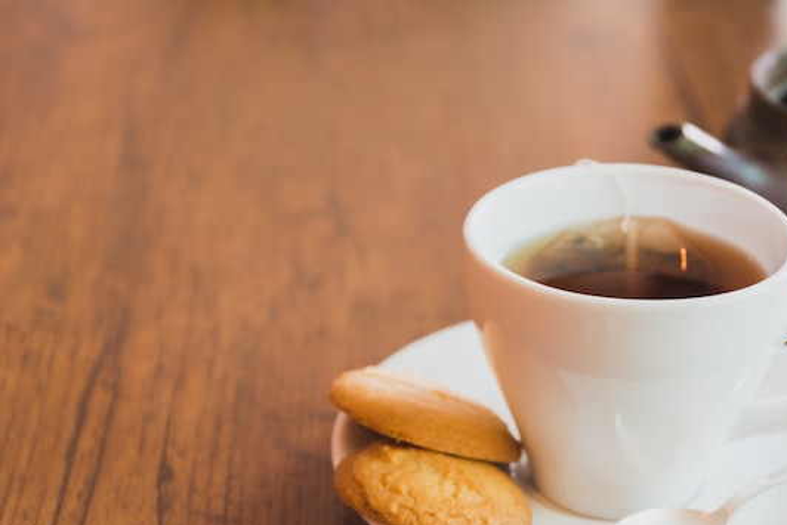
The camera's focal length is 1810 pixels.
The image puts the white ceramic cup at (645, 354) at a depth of eighteen inches.
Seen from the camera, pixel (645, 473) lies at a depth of nineteen inches.
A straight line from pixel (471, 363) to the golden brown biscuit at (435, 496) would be four inches long.
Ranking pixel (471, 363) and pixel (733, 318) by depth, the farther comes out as pixel (471, 363).
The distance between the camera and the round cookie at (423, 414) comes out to nineteen inches.
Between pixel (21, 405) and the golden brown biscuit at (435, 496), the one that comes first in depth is the golden brown biscuit at (435, 496).
